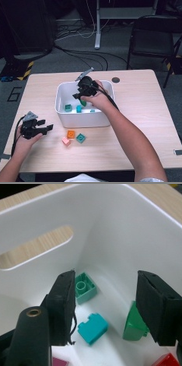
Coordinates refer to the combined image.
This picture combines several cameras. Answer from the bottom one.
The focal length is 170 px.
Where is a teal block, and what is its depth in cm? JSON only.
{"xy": [93, 327], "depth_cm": 19.6}
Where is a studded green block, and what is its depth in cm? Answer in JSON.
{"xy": [84, 287], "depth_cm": 22.6}
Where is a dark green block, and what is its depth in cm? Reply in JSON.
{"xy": [133, 328], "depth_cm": 17.9}
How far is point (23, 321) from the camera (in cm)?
6.3
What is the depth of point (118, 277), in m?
0.23
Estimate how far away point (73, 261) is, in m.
0.22
